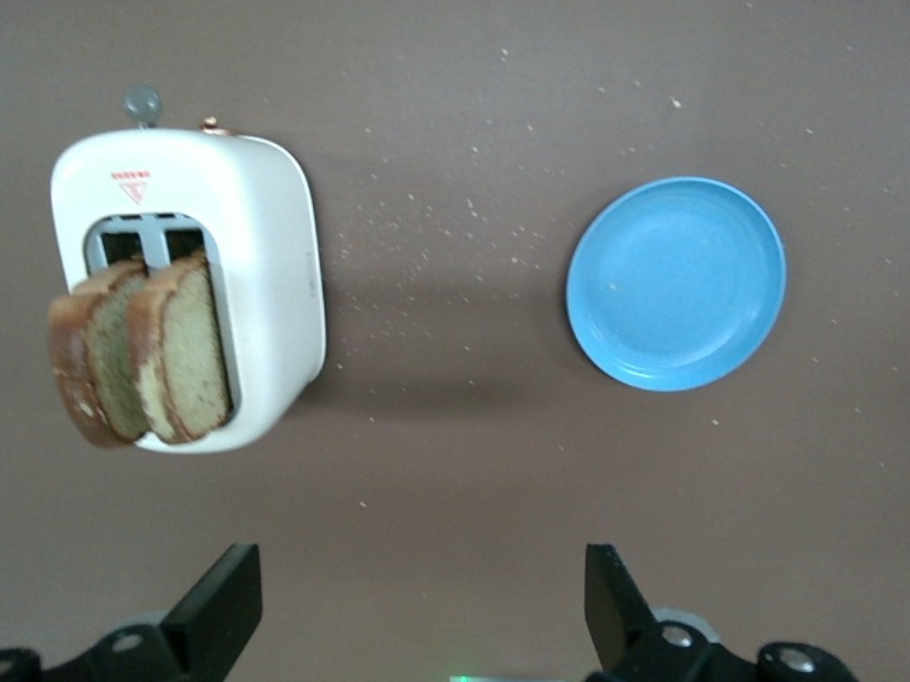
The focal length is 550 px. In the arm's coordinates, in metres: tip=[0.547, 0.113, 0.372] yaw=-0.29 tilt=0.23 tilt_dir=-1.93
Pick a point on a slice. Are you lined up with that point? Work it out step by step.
Slice: pixel (87, 341)
Going straight down, the gripper lands at: (453, 286)
Offset right in the image ≈ -0.196 m
Offset up in the image ≈ 0.023 m (as if seen from straight overhead; perspective puts the point's pixel below the landing spot)
Image right, in the arm's axes = (cos(yaw), sin(yaw)) = (cos(-0.29), sin(-0.29)) = (0.958, -0.286)
Image up, in the arm's axes = (-sin(yaw), cos(yaw)) = (0.286, 0.958)
Move = offset right × image right + offset up × image up = -0.196 × (0.958, -0.286) + 0.023 × (0.286, 0.958) = (-0.181, 0.078) m
Goal = tip + move = (0.547, 0.113) + (-0.181, 0.078) = (0.366, 0.191) m
Length of the move = √((-0.181)² + 0.078²) = 0.197 m
Lined up (within 0.02 m)? 0.197 ≥ 0.02, so no
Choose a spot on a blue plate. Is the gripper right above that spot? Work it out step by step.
Blue plate: pixel (677, 270)
Going straight down, the gripper lands at: (453, 286)
Offset right in the image ≈ 0.209 m
Offset up in the image ≈ 0.011 m
Image right, in the arm's axes = (cos(yaw), sin(yaw)) = (cos(-0.29), sin(-0.29)) = (0.958, -0.286)
Image up, in the arm's axes = (-sin(yaw), cos(yaw)) = (0.286, 0.958)
Move = offset right × image right + offset up × image up = 0.209 × (0.958, -0.286) + 0.011 × (0.286, 0.958) = (0.203, -0.049) m
Goal = tip + move = (0.547, 0.113) + (0.203, -0.049) = (0.750, 0.064) m
Length of the move = √(0.203² + (-0.049)²) = 0.209 m
Lined up (within 0.02 m)? 0.209 ≥ 0.02, so no
